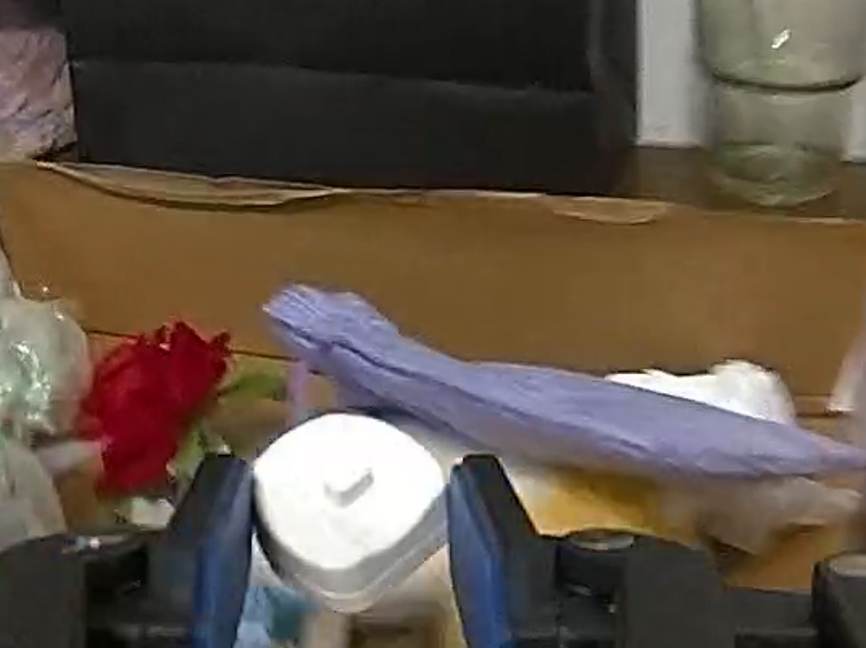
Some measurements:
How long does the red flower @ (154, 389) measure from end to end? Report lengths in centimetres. 5.1 centimetres
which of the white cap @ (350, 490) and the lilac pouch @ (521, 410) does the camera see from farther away the lilac pouch
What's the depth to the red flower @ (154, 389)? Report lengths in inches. 13.3 inches
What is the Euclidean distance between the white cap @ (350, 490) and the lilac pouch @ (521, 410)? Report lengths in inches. 4.8 inches
